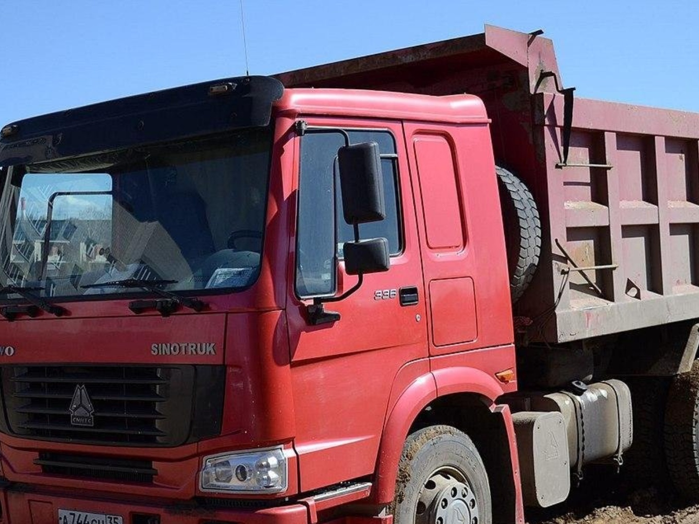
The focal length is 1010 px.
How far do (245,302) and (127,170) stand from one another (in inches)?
43.4

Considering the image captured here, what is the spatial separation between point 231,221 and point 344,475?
130 centimetres

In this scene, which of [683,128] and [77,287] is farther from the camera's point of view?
[683,128]

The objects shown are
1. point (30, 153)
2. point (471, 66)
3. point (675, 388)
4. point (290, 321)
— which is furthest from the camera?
point (675, 388)

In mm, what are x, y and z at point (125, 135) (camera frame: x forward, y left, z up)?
(4939, 1088, 614)

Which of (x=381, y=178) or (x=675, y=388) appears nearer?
(x=381, y=178)

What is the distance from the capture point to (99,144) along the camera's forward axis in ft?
16.5

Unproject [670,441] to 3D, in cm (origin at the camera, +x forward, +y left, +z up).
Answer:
(750, -242, -135)

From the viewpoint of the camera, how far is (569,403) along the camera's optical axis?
252 inches

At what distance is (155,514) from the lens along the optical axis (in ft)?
15.1

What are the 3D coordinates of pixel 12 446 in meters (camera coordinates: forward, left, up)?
(5.22, 1.74, -0.95)

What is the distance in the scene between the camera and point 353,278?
478cm

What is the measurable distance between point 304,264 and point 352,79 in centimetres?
266

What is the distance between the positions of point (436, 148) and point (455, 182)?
22cm

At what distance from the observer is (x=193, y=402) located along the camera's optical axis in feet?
14.8

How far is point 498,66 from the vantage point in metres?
6.29

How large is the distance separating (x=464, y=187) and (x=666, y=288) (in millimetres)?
2397

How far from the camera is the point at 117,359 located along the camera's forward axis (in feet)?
15.4

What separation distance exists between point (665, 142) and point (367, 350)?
11.7 feet

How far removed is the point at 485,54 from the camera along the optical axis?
616cm

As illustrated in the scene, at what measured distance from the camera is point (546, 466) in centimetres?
595

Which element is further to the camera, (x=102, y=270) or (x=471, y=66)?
(x=471, y=66)

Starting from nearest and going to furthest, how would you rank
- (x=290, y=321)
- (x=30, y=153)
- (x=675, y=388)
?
(x=290, y=321), (x=30, y=153), (x=675, y=388)
